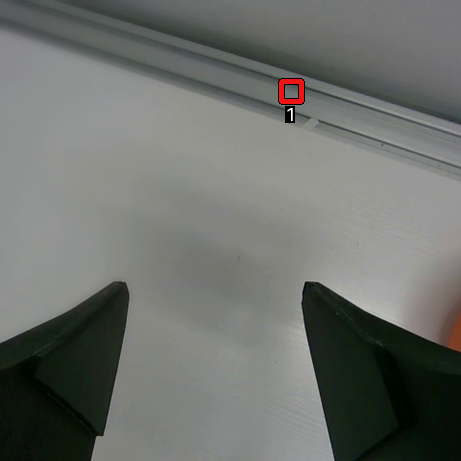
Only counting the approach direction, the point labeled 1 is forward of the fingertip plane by 29 centimeters.
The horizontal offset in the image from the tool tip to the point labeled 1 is 8 centimeters right.
